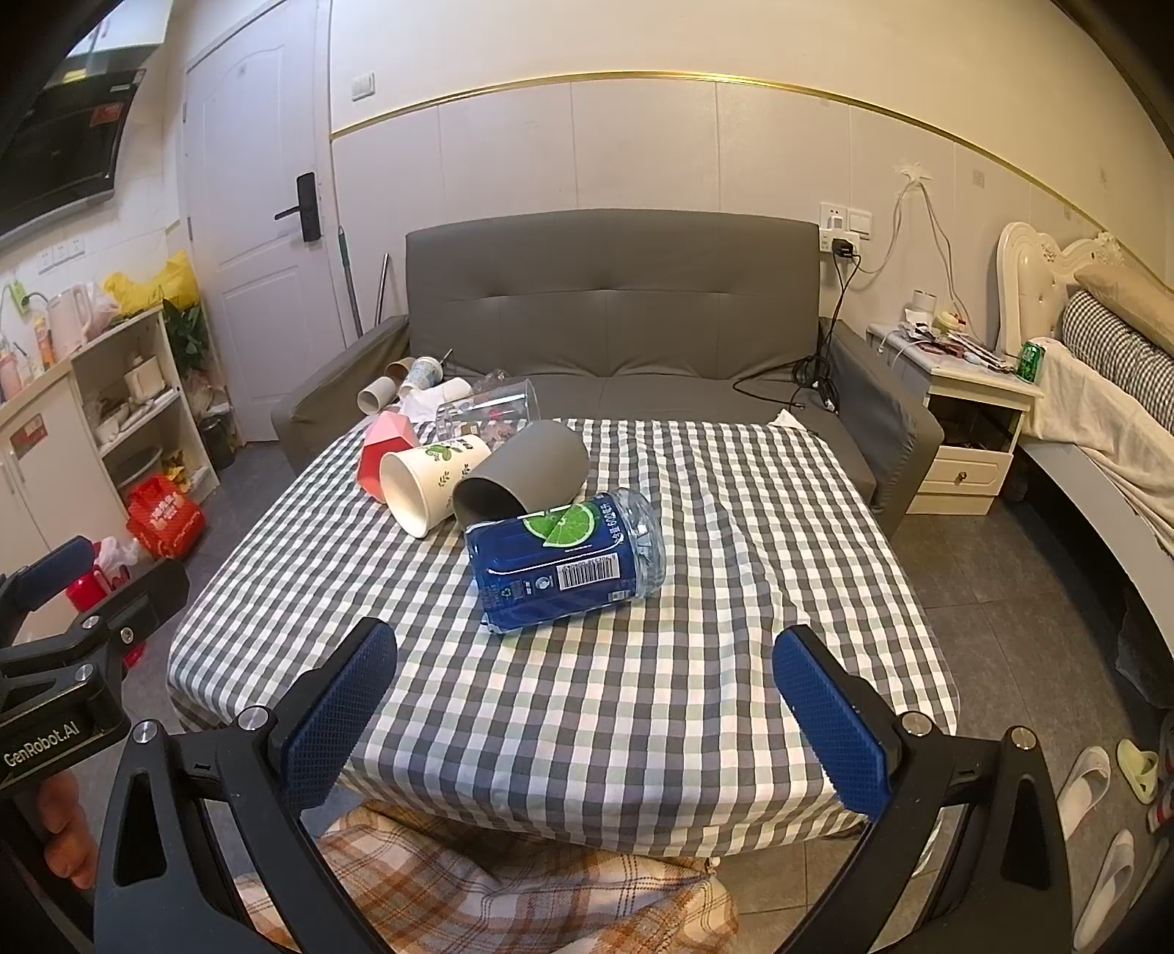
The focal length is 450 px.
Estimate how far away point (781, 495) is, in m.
0.378
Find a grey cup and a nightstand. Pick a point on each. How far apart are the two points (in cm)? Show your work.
Grey cup: pixel (540, 468), depth ~ 32.0 cm
Nightstand: pixel (963, 392), depth ~ 83.8 cm
Gap across the image ~ 102.2 cm
Depth gap = 83.8 - 32.0 = 51.8 cm
Distance = sqrt(gap across the image**2 + depth gap**2) = sqrt(102.2**2 + 51.8**2) = 114.6 cm
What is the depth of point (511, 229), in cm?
105.9
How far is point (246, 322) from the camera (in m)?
1.372
